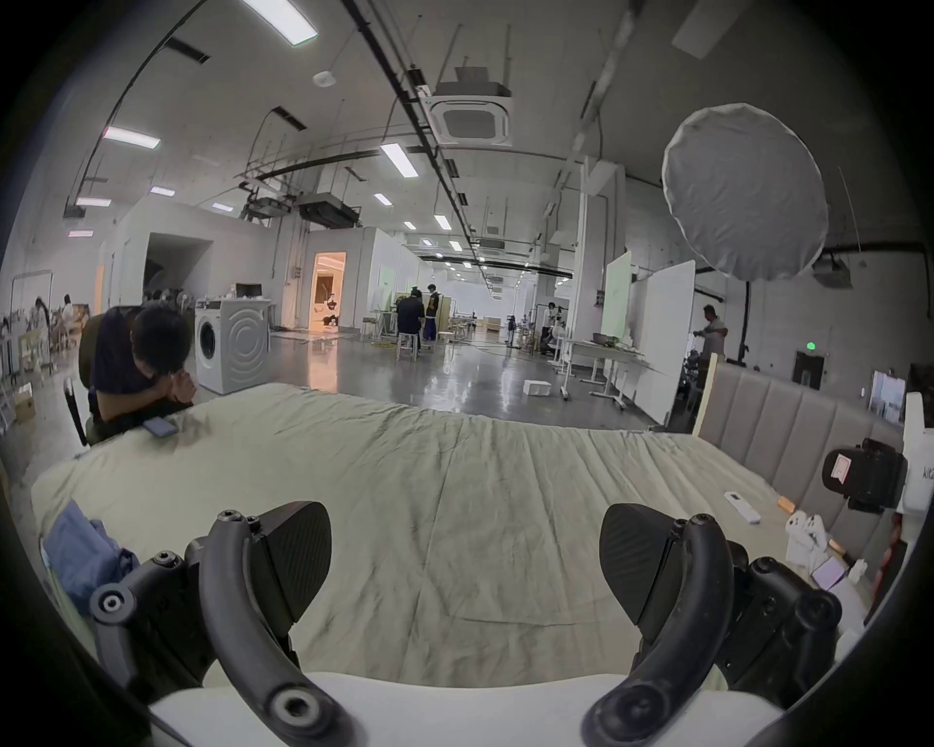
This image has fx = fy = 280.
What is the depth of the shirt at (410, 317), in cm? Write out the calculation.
Actual size ~ 60.2 cm
Endpoints: (410, 296), (410, 333)
Size in pixels = 333 - 296 = 37 px
Depth = focal length * actual size / size in pixels = 280 * 60.2 / 37 = 455.6 cm
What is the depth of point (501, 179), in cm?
587.0
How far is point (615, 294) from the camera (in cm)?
378.5
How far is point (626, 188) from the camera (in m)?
5.14
